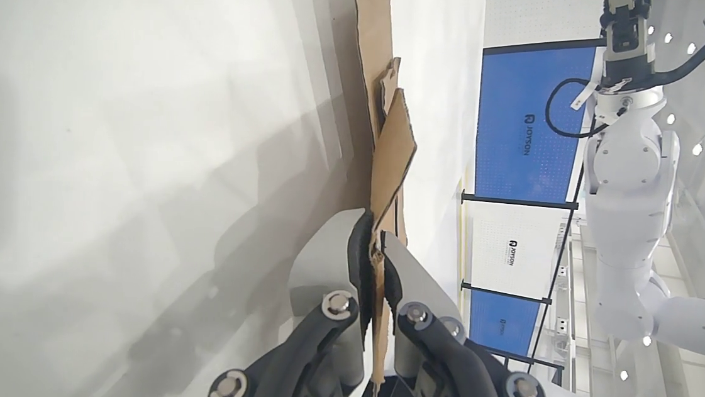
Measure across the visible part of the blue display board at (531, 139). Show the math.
Actual size ≈ 135.3 cm
Endpoints: (527, 199), (539, 49)
Apparent size = √((539 − 527)² + (199 − 49)²) = 150 px
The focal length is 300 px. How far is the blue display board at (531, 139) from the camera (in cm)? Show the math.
Distance from the camera = focal length × actual size / apparent size = 300 × 135.3 / 150 = 270.6 cm
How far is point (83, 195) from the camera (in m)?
0.065
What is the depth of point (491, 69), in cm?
253.0
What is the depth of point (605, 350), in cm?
489.9
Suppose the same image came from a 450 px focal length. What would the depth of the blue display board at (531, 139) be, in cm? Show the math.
Distance from the camera = focal length × actual size / apparent size = 450 × 135.3 / 150 = 405.9 cm
